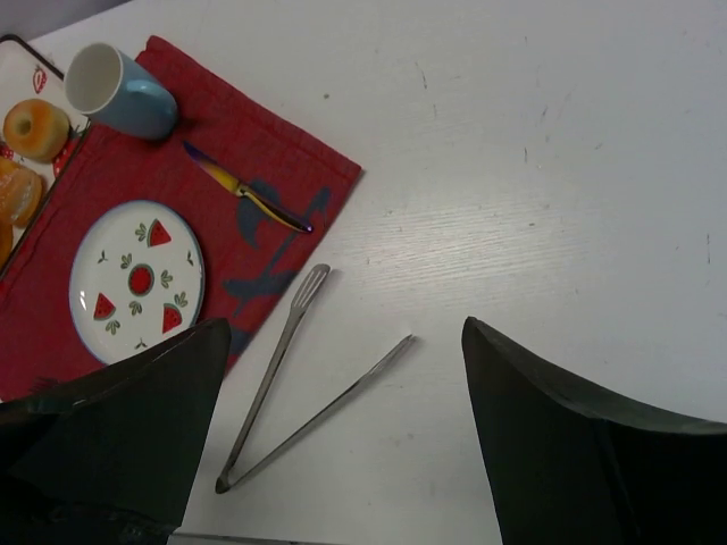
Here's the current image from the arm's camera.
The scene depth at the small knife seen at x=244, y=194 is 511mm.
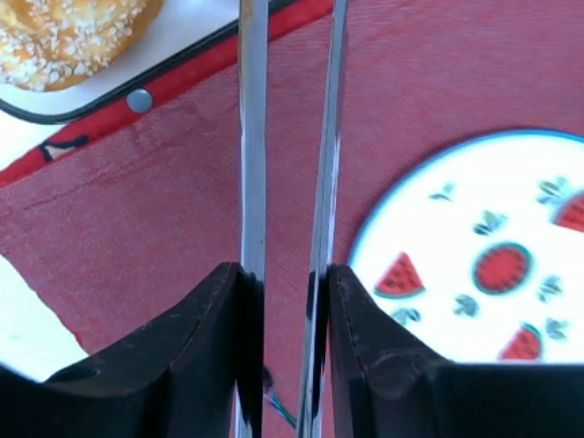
The scene depth at the surface at x=75, y=144 is 306mm.
